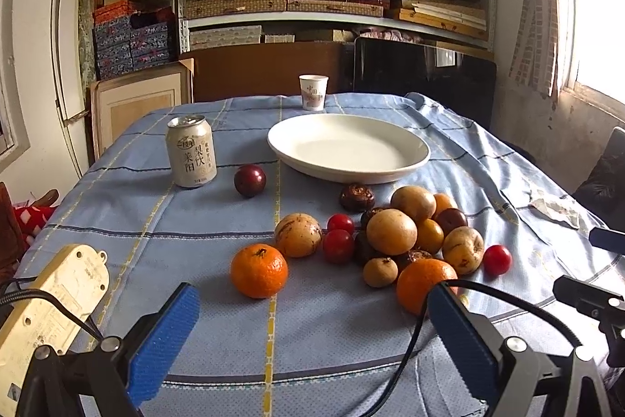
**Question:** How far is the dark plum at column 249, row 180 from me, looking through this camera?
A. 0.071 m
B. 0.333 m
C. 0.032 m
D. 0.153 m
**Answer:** B

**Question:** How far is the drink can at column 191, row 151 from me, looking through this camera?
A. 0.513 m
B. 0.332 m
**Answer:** B

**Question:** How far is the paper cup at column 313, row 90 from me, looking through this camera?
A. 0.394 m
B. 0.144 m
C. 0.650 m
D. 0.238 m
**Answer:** C

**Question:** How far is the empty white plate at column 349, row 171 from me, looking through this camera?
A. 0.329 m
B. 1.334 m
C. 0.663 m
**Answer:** A

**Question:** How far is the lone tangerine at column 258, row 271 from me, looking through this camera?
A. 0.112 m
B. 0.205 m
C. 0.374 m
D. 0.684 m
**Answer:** B

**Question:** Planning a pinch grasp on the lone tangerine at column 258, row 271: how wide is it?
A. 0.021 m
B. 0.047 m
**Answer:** B

